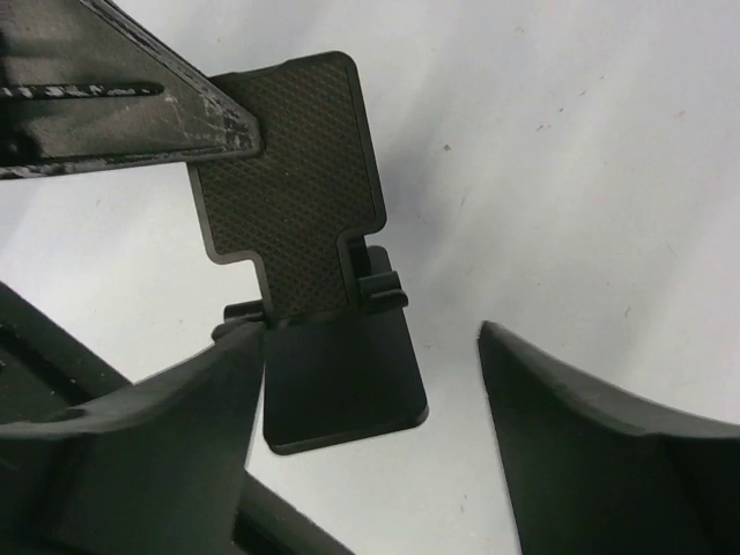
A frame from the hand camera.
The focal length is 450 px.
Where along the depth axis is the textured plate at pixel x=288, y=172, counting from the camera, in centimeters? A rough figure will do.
17
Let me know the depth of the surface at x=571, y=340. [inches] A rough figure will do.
10
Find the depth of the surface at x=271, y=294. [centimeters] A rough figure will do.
17
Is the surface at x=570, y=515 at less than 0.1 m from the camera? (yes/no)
Yes.
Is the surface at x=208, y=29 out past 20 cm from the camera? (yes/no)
Yes.
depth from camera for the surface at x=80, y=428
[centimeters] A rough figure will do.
6
